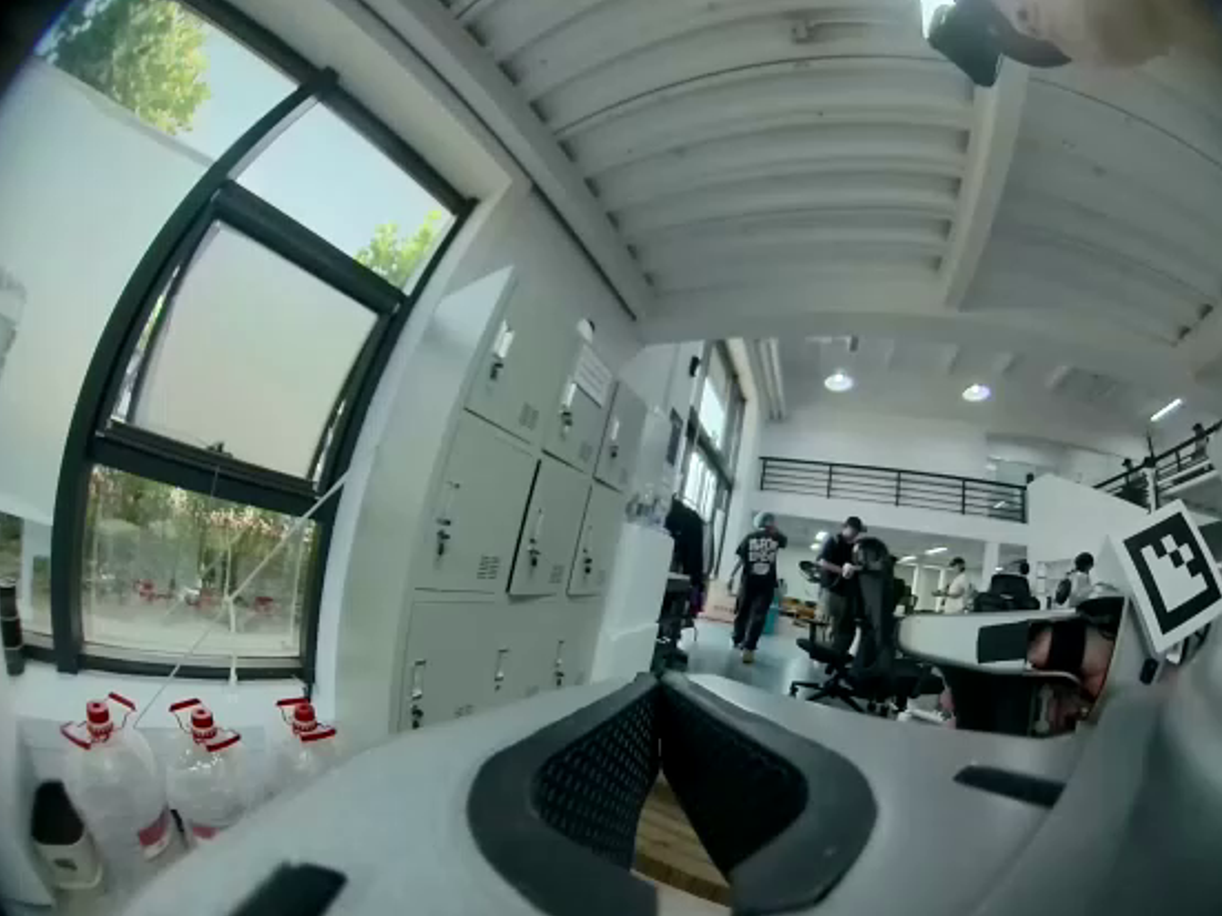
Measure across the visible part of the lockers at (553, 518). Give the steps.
Real size ≈ 44.6 cm
Edges: (536, 594), (566, 465)
Size in the image = √((566 - 536)² + (594 - 465)²) = 132 px
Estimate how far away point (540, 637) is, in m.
1.105
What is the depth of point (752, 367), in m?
5.551
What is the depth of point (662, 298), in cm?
212.6
